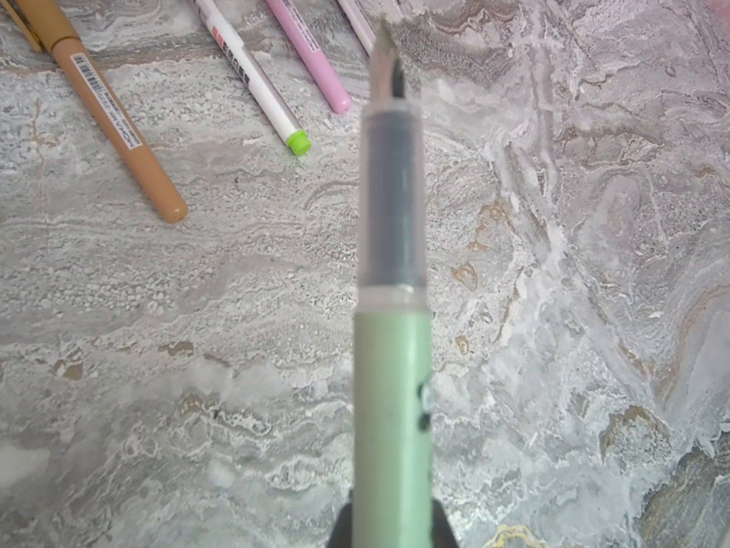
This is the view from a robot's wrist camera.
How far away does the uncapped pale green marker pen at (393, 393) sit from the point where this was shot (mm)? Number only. 66
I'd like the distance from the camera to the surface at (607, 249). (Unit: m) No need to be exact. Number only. 0.29
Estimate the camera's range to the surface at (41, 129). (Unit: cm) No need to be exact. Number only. 19
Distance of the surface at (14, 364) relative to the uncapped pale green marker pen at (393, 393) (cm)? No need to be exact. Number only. 16
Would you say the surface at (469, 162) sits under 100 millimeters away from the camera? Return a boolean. False
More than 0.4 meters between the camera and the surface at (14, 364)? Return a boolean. False
